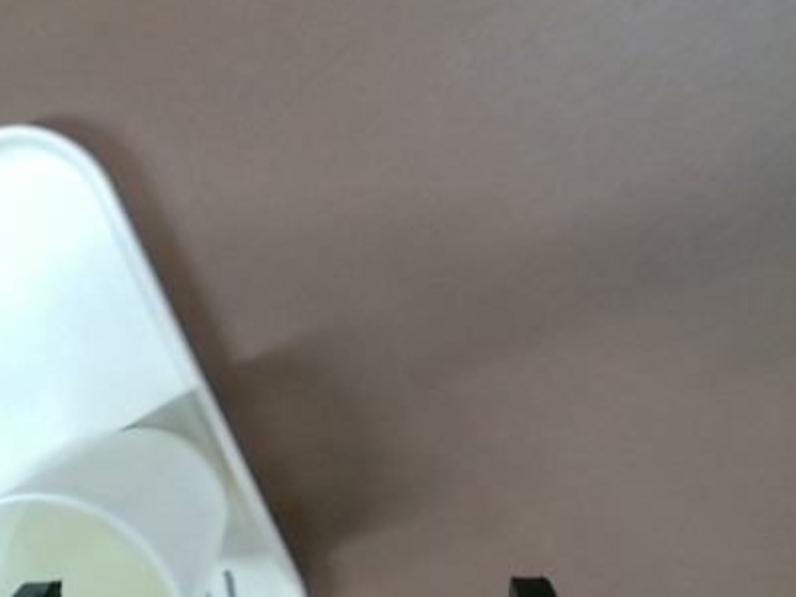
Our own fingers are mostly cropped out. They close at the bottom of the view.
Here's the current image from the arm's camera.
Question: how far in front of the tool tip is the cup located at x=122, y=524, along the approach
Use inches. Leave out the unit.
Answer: 1.4

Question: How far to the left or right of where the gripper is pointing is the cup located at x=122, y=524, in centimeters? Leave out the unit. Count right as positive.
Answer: -4.5

